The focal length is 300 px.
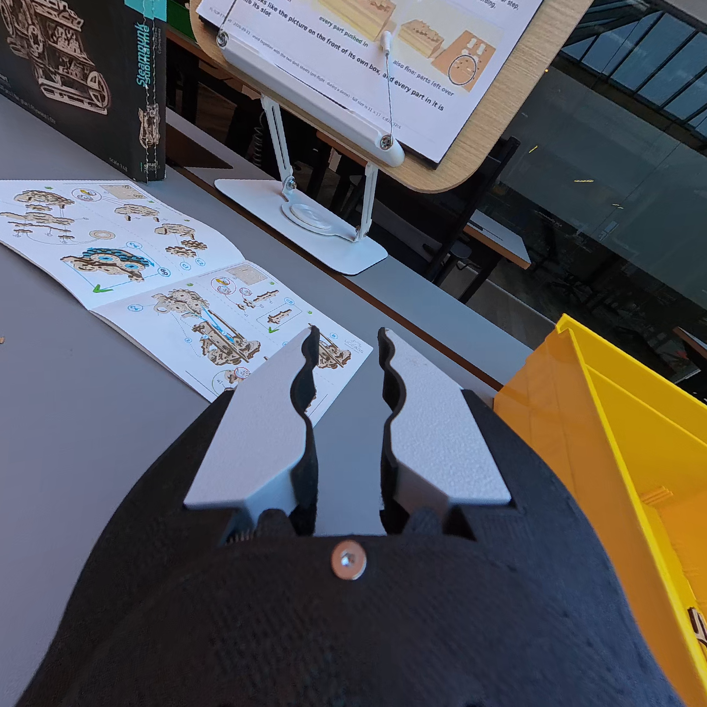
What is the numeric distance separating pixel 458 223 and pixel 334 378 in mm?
1126

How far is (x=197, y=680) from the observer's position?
39mm

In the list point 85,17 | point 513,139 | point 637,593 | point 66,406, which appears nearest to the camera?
point 637,593

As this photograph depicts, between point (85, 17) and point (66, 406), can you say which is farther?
point (85, 17)

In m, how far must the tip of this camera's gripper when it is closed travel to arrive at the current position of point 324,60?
0.288

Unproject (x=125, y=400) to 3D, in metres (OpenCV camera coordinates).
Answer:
(-0.120, 0.025, 0.155)

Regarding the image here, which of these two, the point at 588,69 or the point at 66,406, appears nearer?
the point at 66,406

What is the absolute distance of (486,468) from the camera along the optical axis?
0.227ft

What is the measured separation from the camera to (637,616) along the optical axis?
0.282 ft

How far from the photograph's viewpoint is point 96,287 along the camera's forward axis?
194 mm

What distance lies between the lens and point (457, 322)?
412mm

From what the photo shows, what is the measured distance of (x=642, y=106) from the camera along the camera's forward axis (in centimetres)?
304.7

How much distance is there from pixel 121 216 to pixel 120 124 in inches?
4.08

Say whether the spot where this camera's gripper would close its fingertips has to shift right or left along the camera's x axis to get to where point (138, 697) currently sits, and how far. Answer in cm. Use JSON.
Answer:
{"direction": "left", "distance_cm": 2.6}

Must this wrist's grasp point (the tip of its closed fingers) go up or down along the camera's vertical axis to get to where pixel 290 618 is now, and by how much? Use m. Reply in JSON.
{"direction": "down", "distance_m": 0.052}

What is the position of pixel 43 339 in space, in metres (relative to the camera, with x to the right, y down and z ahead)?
(-0.167, -0.008, 0.160)

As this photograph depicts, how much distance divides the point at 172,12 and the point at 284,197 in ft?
7.413

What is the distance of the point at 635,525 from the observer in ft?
0.331

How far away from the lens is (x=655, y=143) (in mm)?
2999

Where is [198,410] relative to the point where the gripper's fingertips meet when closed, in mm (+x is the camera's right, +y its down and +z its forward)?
(-87, 46, 16)

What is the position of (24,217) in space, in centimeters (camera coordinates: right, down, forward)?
(-23.2, -9.6, 20.9)

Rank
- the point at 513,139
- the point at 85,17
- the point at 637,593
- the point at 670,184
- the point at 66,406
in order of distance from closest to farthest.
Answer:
the point at 637,593
the point at 66,406
the point at 85,17
the point at 513,139
the point at 670,184

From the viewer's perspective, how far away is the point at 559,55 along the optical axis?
3101 millimetres

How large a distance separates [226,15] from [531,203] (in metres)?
4.263

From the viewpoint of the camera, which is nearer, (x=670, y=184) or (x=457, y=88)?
(x=457, y=88)

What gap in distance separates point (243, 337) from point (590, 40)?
4.875 m

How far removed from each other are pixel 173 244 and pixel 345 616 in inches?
11.50
